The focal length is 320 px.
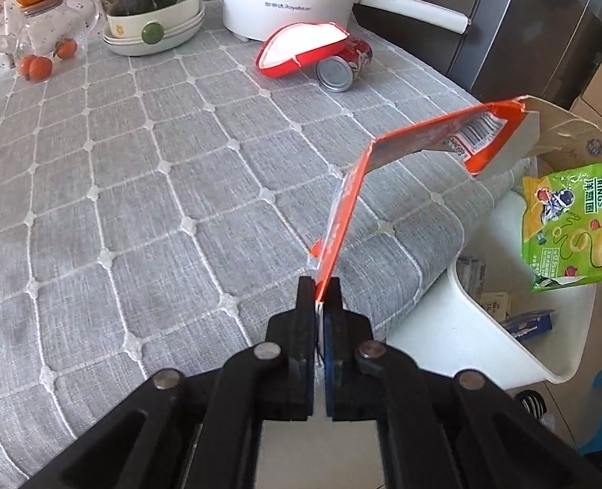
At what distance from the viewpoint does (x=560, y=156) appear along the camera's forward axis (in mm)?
871

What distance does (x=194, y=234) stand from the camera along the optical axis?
0.23 m

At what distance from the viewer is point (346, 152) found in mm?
309

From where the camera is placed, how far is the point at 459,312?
31.0cm

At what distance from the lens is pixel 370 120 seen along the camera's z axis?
13.63 inches

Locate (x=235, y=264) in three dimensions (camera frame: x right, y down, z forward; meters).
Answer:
(-0.047, 0.015, 0.227)

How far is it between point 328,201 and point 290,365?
208 mm

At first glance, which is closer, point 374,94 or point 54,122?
point 54,122

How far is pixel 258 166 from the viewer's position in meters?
0.28

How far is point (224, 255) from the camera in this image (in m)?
0.23

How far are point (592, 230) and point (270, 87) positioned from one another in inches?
16.67

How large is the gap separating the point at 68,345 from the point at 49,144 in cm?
23.2

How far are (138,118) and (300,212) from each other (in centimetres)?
21.3

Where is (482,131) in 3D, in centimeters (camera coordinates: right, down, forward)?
(8.6, -5.2, 12.8)

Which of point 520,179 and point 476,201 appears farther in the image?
point 520,179

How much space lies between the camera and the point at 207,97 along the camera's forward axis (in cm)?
33.5

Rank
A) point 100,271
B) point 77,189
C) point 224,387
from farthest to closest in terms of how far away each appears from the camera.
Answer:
point 77,189 → point 100,271 → point 224,387

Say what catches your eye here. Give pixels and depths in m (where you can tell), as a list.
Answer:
- glass jar (44, 28)
- red-rimmed white container (300, 46): 0.349 m
- tipped red can (347, 64): 0.334 m
- green onion-ring snack bag (582, 222)
- torn orange carton (437, 139): 0.136 m
- worktop (123, 201): 0.241 m
